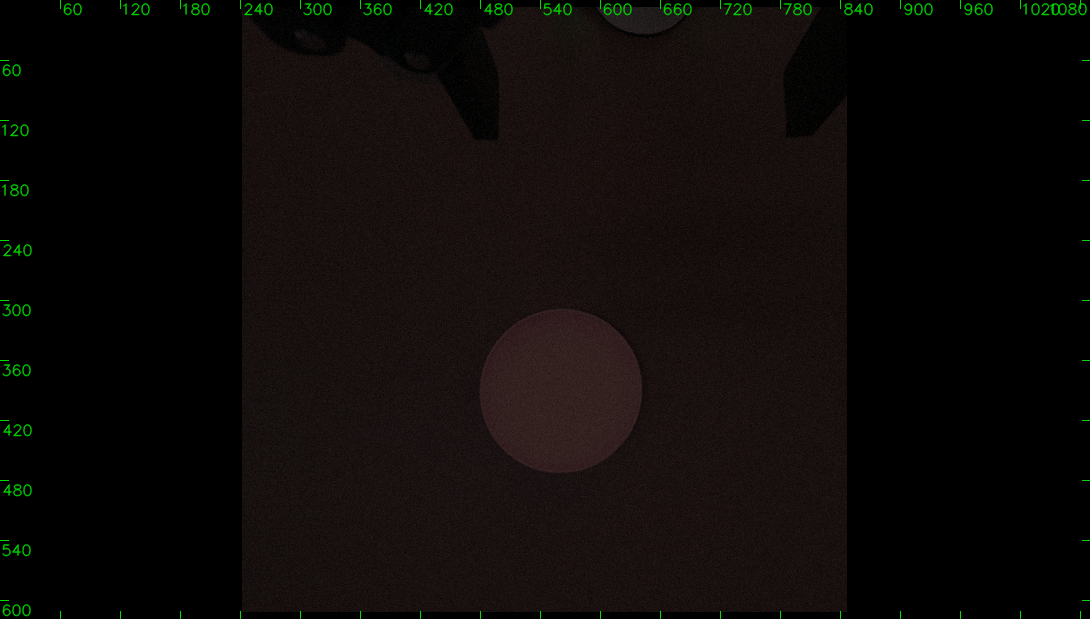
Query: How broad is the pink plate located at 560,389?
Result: 7.9in
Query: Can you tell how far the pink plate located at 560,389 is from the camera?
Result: 24.0in
